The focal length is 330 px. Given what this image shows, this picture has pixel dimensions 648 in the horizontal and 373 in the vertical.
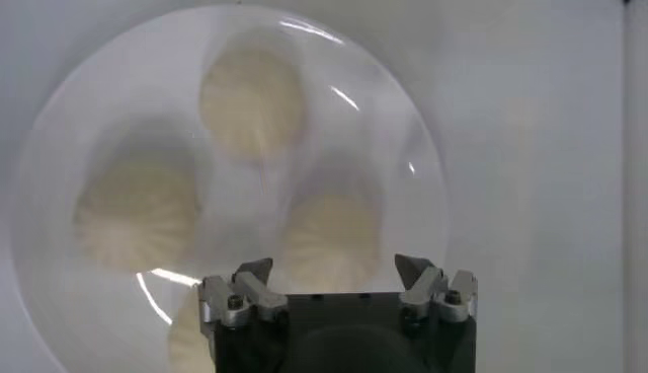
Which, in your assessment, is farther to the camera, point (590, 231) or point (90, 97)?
point (590, 231)

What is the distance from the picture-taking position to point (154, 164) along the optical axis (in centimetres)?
25.1

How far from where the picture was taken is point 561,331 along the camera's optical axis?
318 mm

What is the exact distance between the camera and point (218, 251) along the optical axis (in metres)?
0.263

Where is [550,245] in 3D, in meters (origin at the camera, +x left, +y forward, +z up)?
(-0.216, 0.320, -0.051)

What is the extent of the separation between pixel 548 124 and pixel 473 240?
0.460 ft

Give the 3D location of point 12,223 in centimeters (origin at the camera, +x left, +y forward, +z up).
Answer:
(23.0, 24.2, -2.3)

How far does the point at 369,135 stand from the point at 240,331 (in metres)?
0.190

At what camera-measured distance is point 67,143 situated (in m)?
0.232

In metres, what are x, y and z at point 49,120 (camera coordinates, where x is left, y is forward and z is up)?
(0.190, 0.226, 0.049)

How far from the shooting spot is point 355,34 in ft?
0.969

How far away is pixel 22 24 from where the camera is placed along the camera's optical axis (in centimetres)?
25.0

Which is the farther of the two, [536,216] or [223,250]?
[536,216]

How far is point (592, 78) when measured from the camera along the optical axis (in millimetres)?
336

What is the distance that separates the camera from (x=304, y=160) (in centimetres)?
27.7

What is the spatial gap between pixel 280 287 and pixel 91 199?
0.489ft

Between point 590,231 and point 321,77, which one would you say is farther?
point 590,231

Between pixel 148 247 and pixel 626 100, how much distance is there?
464 mm

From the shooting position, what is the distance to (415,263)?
0.208 m

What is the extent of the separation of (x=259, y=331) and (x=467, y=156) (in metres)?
0.247

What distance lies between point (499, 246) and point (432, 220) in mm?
81
